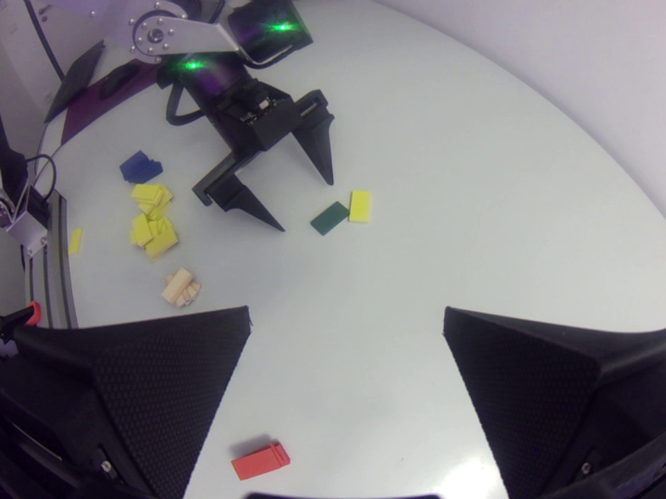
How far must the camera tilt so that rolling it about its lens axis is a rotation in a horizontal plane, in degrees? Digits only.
27
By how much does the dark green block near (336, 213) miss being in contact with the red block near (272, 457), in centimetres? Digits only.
22.4
